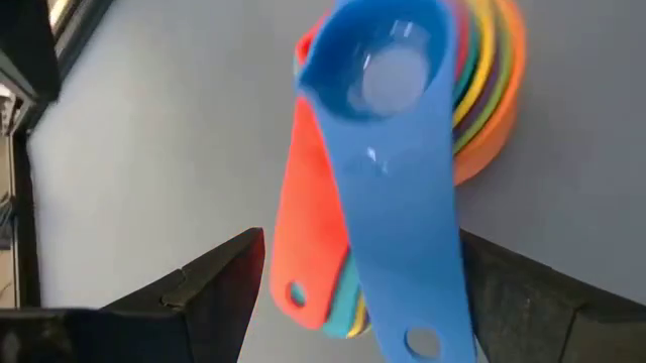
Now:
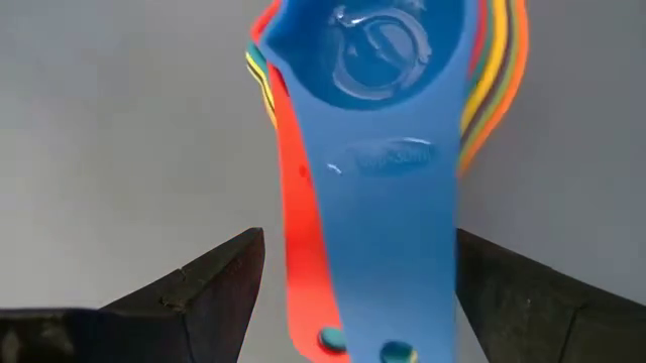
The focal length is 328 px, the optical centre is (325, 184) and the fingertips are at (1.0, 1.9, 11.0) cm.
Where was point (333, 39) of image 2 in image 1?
[356, 68]
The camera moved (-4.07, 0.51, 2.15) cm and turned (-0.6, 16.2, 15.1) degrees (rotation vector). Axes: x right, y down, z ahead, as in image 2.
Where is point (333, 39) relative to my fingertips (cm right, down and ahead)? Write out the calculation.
In image 1: (356, 68)
Lens distortion: small
With the camera's turn undone = (356, 68) rotated by (0.6, -16.2, -15.1) degrees = (230, 69)
Shift in x = 230 - 333 = -103 px
Pixels from centre = 230 - 325 = -95 px
Depth = (focal length * move right - pixels from centre * move ahead) / shift = (328 * (-4.07) - (-95) * 2.15) / (-103) = (-1334.96 - (-204.25)) / (-103) = -1130.71 / (-103) = 11.0 cm
Right of the camera = (x - centre x) * depth / focal length = (333 - 325) * 11.0 / 328 = 0.3 cm
Down from the camera = (y - centre y) * depth / focal length = (39 - 184) * 11.0 / 328 = -4.9 cm
From the fingertips = (right, down, depth) - fingertips = (0.3, -4.9, 11.0) - (1.0, 1.9, 11.0) = (-0.7, -6.8, 0.0) cm
If I closed now, would that point be between the fingertips? no
